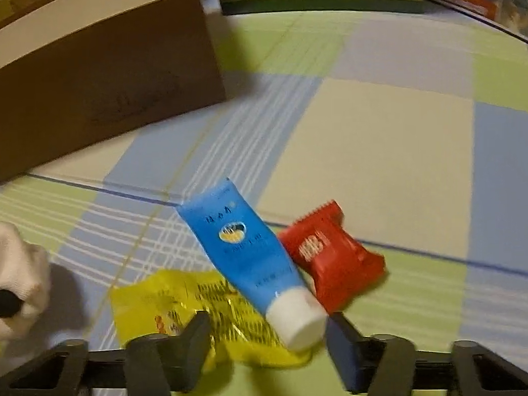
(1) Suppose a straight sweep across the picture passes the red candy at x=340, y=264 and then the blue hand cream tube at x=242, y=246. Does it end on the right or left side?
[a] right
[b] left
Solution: [b] left
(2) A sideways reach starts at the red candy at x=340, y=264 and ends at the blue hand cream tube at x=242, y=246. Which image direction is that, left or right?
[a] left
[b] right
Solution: [a] left
